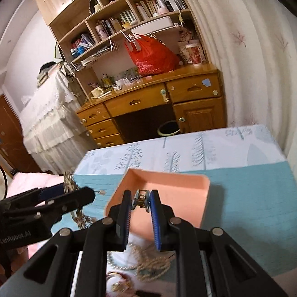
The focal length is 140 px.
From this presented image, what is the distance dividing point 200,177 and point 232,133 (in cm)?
19.9

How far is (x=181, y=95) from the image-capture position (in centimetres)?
82.6

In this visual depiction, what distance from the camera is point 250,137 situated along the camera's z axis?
0.974ft

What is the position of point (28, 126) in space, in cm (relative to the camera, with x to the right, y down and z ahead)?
(-179.5, -37.5, 150.2)

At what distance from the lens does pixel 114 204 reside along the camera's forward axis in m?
0.259

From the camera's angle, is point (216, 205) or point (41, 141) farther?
point (41, 141)

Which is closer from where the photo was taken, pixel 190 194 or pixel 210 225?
pixel 210 225

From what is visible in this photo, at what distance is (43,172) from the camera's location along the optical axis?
1.991 meters

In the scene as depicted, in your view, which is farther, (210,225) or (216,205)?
(216,205)

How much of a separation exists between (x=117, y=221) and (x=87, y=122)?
1240 mm

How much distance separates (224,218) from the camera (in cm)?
19.1

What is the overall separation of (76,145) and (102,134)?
0.994 feet

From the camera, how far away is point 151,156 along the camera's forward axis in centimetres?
38.3

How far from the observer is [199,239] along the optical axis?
0.063 m

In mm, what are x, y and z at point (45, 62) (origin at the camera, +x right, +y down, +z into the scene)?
(-1222, -1091, 1117)

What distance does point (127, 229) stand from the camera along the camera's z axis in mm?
71

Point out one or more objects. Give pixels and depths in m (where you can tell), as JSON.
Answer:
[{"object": "pearl necklace", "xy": [151, 263]}, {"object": "small metal charm", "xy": [140, 199], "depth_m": 0.123}, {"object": "pink tray", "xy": [188, 185], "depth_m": 0.257}]

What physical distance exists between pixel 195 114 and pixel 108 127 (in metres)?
0.710
